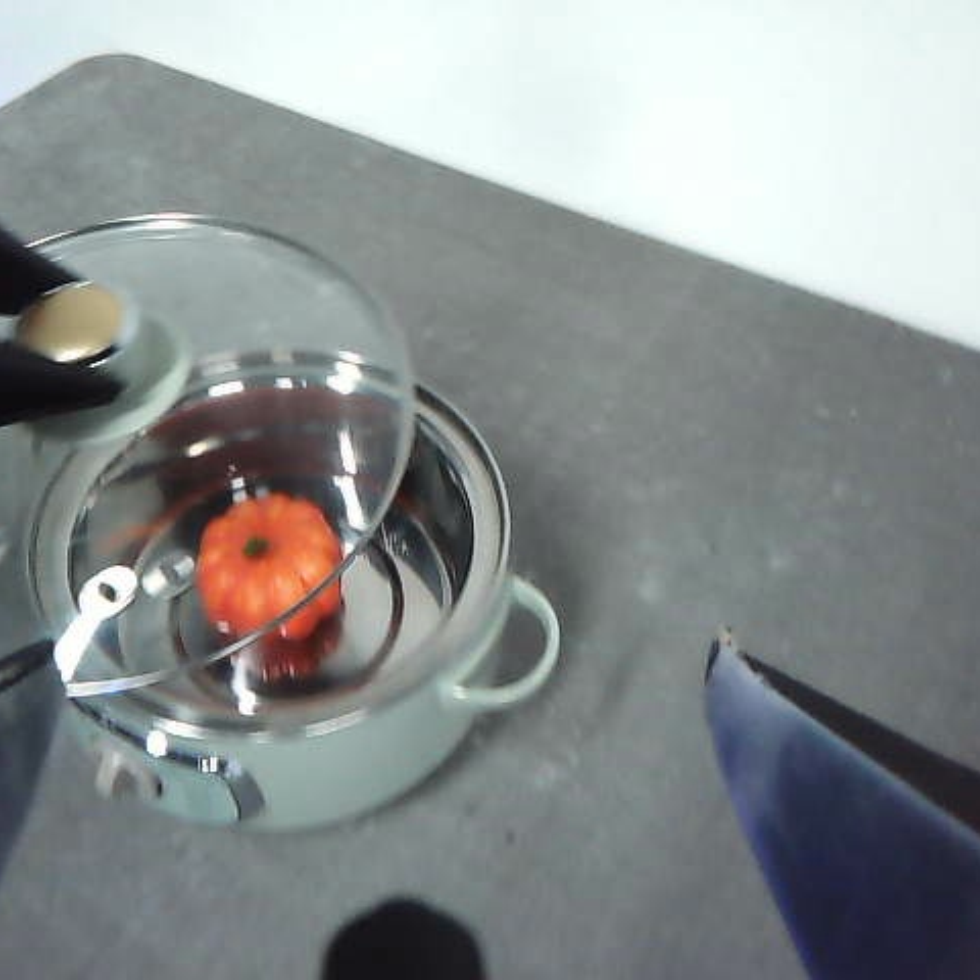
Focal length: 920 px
What lateral direction should the gripper take to approach the pot at x=333, y=766?
Left.
Up or down in the image: which way must the lid at x=227, y=407 move to reach the pumpkin at x=266, y=564?
Down.
In camera-relative terms, what left/right, up/down and forward/back movement carries the lid at x=227, y=407 to the position of the pot at x=333, y=766? Answer in cm.
Right: 6.7 centimetres, down: 17.3 centimetres, back: 10.4 centimetres.
Right or left — which way should the gripper go to back away from the pumpkin at x=266, y=564?
Right.
